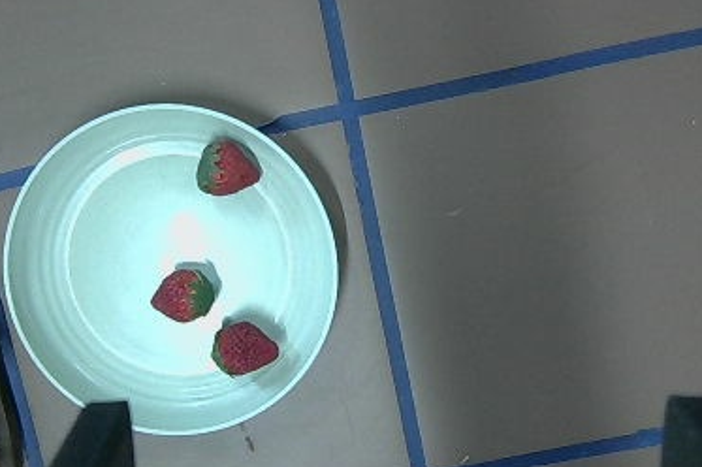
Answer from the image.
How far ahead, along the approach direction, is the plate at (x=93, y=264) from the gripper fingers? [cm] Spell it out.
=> thirty-six centimetres
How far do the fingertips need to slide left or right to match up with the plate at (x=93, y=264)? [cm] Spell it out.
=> left seventeen centimetres
